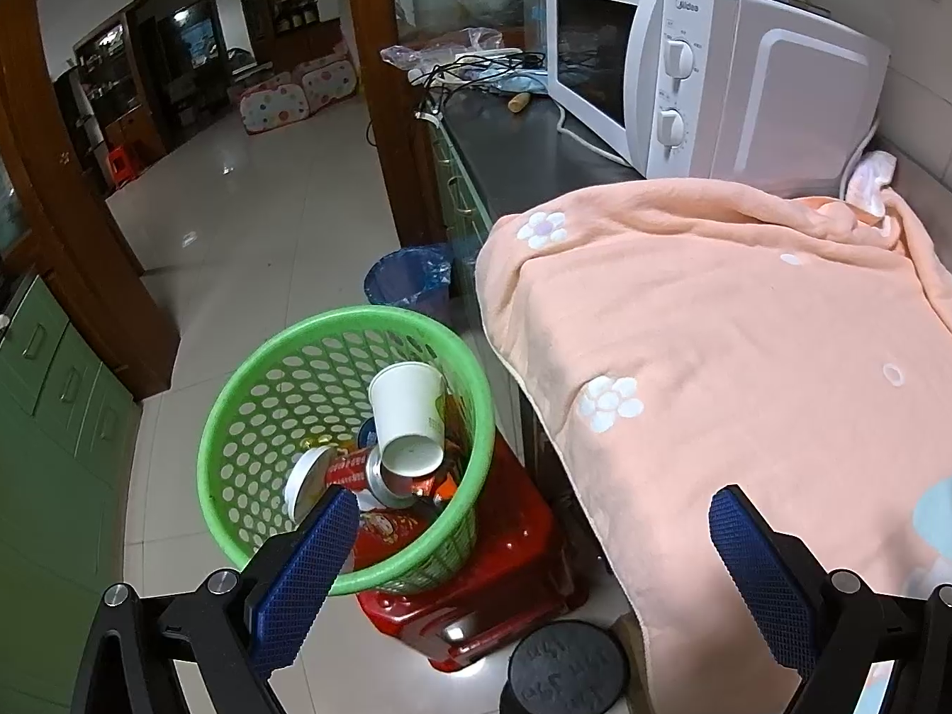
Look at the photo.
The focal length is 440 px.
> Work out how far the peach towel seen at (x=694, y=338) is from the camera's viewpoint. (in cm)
31.6 cm.
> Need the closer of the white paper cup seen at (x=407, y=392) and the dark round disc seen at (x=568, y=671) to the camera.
The white paper cup.
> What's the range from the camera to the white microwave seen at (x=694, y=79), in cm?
30.9 cm.
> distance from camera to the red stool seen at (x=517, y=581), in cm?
52.9 cm.
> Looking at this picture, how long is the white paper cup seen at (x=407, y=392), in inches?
3.9 in.
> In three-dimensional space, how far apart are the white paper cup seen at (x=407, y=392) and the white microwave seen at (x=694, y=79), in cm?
37.6 cm.
